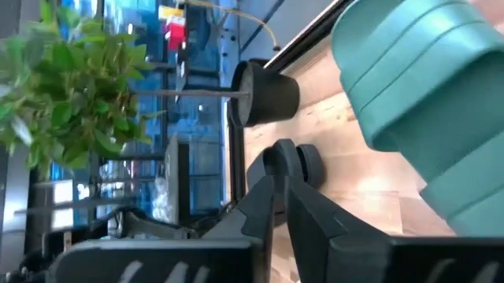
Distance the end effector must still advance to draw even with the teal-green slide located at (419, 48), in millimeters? 86 mm
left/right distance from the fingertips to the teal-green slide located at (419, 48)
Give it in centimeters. right: 9.8 cm
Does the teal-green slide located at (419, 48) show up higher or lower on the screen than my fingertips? higher
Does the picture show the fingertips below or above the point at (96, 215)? above
